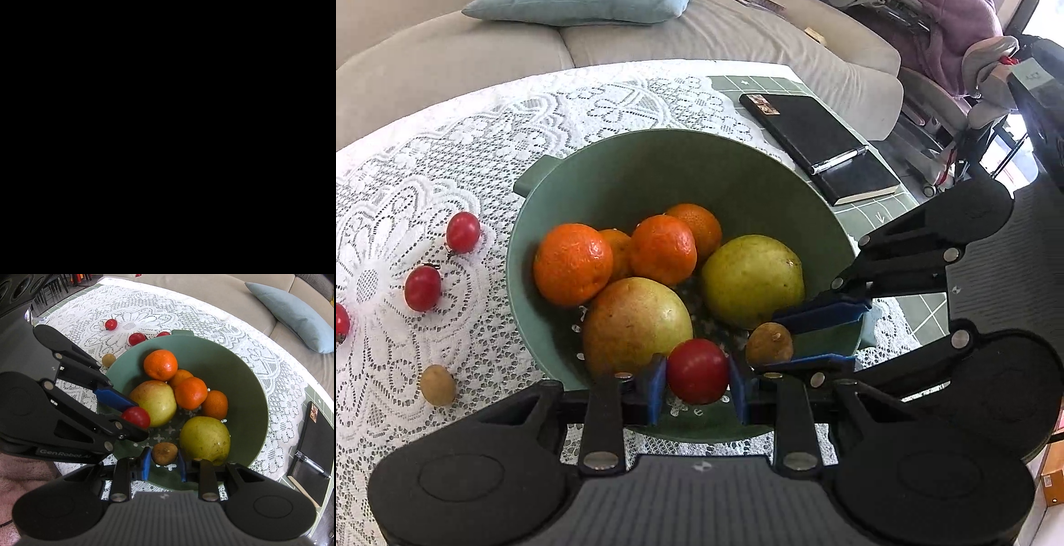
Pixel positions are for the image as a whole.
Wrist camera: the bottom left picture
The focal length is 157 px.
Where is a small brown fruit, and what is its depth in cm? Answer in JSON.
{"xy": [164, 453], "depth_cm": 14.5}
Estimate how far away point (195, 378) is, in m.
0.194
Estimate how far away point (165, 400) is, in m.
0.188
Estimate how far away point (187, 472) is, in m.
0.099
